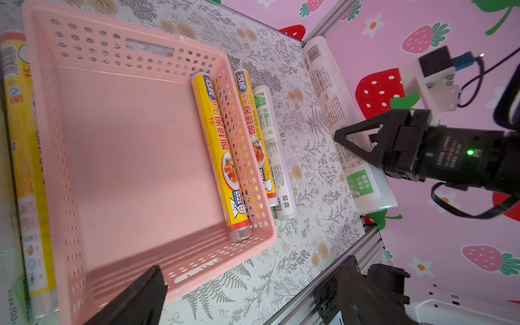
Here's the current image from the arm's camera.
**Question:** Does a rightward nudge carry the pink basket at x=136, y=209 toward the centre or away from the centre of the image?
A) toward the centre
B) away from the centre
**Answer:** A)

**Question:** To keep the part of the pink basket at x=136, y=209 in the shot while discarding one half, left or right, which half goes?
A) right
B) left
**Answer:** A)

